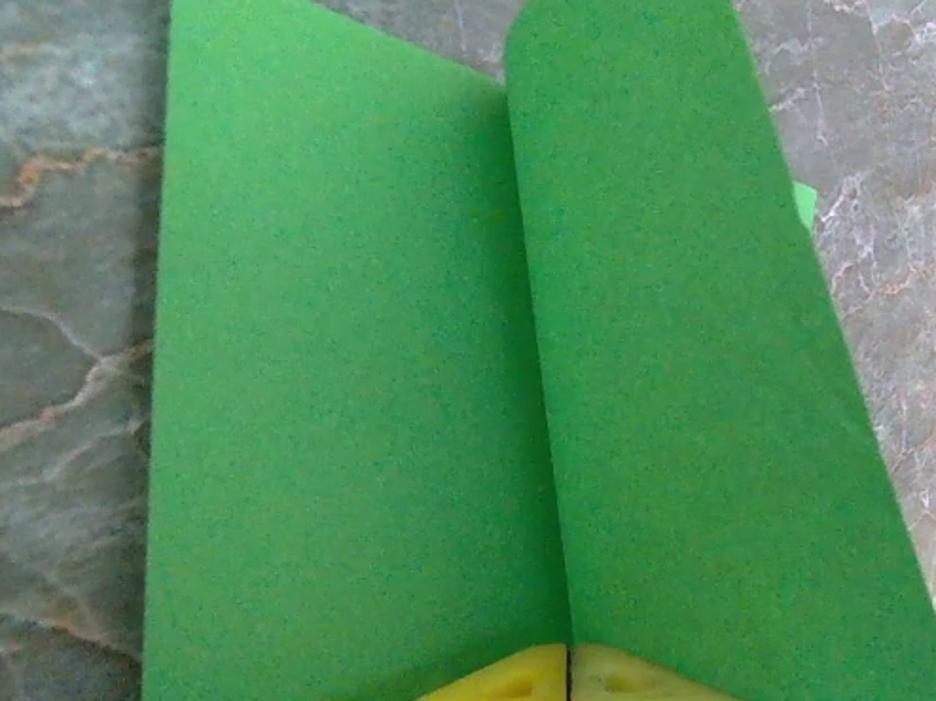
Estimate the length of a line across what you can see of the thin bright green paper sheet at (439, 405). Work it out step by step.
Actual size ~ 6.0 cm
Edges: (154, 405), (863, 405)
Apparent size = 863 - 154 = 709 px
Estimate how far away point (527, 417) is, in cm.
8.6
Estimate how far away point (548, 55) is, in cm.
7.6
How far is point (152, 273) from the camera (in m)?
0.065
